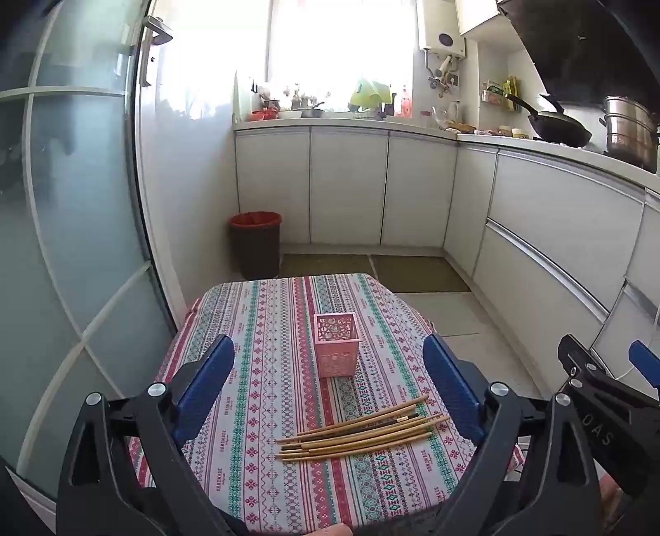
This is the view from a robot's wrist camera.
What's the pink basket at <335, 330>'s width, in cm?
Approx. 7.3 cm

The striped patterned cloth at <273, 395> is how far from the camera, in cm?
Approx. 40.9 cm

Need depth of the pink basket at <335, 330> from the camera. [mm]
Approx. 475 mm

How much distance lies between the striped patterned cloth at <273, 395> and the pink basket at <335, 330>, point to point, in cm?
Approx. 17.0 cm

